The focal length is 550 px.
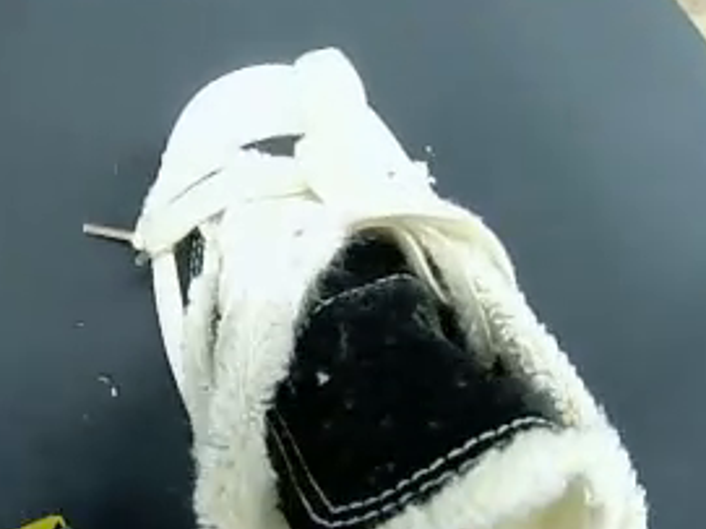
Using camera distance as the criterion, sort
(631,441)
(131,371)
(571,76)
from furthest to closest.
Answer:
1. (571,76)
2. (631,441)
3. (131,371)

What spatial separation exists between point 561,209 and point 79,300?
21.7 centimetres

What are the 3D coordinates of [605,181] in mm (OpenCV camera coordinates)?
(141, -47, 278)

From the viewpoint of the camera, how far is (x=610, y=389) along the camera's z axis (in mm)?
224

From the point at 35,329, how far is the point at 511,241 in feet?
0.639

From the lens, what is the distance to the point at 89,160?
197 millimetres

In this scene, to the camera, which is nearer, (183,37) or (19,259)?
(19,259)

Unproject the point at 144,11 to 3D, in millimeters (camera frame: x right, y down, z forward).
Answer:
(-94, -129, 240)

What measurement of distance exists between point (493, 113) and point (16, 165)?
22.3 centimetres

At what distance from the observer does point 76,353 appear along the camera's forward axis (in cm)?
16.5

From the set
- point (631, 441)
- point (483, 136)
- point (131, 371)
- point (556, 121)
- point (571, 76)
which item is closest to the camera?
point (131, 371)

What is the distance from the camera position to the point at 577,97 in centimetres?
30.3

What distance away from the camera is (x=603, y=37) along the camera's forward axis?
0.352 metres

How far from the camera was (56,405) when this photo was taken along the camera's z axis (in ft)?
0.510

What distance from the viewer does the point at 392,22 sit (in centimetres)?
28.1

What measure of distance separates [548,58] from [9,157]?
0.983 feet

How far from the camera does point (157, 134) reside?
0.210 metres

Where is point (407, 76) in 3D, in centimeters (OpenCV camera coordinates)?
(3.1, -9.2, 26.3)

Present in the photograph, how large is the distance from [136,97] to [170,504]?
0.164m

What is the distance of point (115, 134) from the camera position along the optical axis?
20.5cm

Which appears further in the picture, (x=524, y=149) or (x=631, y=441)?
(x=524, y=149)

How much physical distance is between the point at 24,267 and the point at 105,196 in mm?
41

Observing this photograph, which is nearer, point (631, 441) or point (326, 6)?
point (631, 441)
